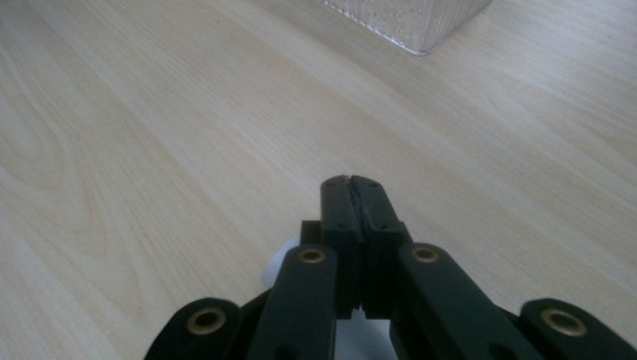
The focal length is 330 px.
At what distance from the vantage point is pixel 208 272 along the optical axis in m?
0.13

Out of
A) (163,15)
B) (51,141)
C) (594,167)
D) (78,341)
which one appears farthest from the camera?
(163,15)

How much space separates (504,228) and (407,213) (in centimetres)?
3.9

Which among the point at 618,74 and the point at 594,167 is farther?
the point at 618,74

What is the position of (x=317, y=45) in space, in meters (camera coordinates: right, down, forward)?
(0.000, -0.076, 0.186)

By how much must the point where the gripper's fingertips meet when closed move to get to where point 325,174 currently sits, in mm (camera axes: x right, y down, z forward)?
(-6, -9, 35)

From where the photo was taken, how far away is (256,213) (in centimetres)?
14.0

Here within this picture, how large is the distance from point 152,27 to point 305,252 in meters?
0.20

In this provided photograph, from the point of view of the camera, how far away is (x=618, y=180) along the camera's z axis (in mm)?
139

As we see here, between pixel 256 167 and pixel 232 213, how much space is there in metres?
0.02

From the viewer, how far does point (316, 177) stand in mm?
146

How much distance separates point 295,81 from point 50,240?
0.438ft

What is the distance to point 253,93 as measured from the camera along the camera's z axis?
0.562ft

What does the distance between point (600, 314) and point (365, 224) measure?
0.337 feet

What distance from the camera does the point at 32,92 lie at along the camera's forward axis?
180mm

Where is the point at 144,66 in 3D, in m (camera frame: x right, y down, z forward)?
(-0.098, -0.064, 0.185)

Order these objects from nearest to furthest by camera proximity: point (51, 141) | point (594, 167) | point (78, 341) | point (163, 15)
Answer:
point (78, 341) < point (594, 167) < point (51, 141) < point (163, 15)

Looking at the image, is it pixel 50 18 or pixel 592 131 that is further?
pixel 50 18

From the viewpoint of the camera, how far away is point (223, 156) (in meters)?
0.15

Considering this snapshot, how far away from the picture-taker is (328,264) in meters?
0.07

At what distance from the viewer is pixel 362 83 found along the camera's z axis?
0.17 meters

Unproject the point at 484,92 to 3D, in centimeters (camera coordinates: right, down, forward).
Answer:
(8.4, -4.4, 16.5)

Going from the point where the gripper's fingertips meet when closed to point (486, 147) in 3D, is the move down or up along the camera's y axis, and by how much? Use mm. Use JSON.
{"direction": "up", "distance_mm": 21}

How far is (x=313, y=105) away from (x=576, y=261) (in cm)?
13.0

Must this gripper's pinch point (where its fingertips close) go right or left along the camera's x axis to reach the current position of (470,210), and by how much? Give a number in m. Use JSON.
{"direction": "right", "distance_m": 0.055}

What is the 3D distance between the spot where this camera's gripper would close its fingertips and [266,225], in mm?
41
